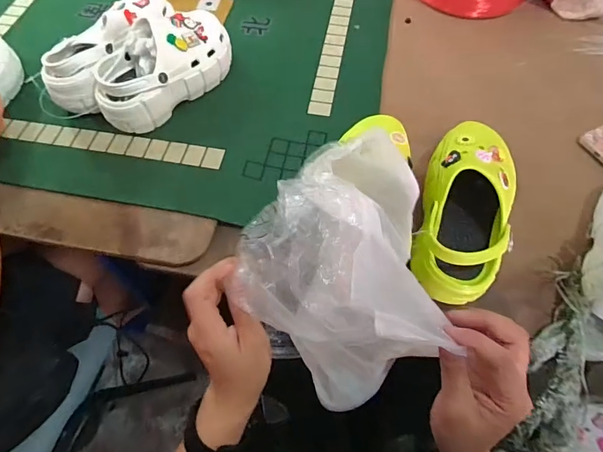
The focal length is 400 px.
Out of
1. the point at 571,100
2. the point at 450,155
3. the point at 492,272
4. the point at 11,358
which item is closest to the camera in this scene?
the point at 492,272

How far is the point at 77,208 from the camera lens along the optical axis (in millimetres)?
571

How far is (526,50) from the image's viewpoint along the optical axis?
69.4 centimetres

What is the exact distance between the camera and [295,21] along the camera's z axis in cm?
76.8

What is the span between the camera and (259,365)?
1.101 feet

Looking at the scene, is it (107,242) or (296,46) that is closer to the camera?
(107,242)

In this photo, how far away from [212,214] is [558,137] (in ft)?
1.87

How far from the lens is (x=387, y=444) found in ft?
1.33

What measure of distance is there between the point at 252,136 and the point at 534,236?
48.0 cm

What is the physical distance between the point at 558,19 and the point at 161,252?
0.82 metres

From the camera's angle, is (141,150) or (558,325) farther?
(141,150)

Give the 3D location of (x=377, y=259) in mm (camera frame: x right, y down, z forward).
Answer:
(56, 25, 295)

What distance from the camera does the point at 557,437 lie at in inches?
20.05

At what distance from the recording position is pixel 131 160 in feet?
2.01

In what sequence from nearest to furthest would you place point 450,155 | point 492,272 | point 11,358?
1. point 492,272
2. point 450,155
3. point 11,358

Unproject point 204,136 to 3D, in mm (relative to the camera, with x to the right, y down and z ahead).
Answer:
(-154, -142, 631)

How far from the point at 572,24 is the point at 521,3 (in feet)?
0.33

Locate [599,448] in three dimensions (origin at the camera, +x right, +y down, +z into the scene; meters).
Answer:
(0.414, 0.309, 0.555)

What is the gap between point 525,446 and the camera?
1.750ft

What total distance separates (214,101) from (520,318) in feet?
1.83

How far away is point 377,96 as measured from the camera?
0.68 metres

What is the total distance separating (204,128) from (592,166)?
23.92 inches

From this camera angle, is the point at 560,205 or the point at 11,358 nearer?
the point at 11,358
